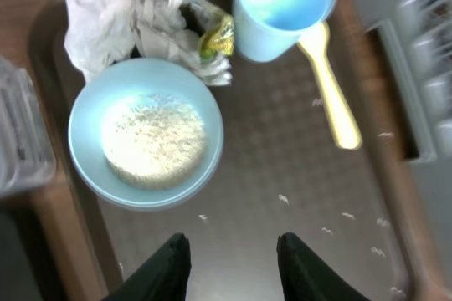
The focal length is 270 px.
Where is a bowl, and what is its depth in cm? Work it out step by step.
Position in the image: (139, 76)
Edge pixels: (69, 134), (223, 134)
Span in pixels = 223 - 69 = 154 px
Actual span ~ 12.0 cm
Distance from the camera = focal length * actual span / span in pixels = 270 * 12.0 / 154 = 21.0 cm
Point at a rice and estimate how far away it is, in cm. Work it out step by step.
Position in the image: (154, 137)
Edge pixels: (102, 142), (205, 142)
Span in pixels = 205 - 102 = 103 px
Actual span ~ 9.3 cm
Distance from the camera = focal length * actual span / span in pixels = 270 * 9.3 / 103 = 24.4 cm
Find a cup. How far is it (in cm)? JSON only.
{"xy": [288, 22], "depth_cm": 21.8}
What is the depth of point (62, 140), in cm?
24.7
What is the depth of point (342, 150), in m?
0.289
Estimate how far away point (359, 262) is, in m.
0.284
